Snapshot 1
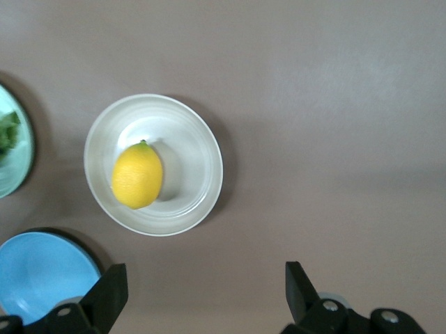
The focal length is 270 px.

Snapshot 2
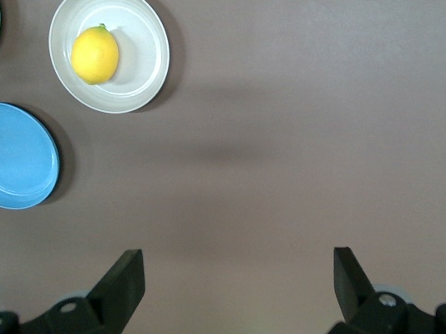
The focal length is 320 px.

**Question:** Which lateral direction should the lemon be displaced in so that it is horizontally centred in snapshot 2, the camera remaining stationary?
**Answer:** right

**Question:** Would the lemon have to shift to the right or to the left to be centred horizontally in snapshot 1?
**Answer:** right

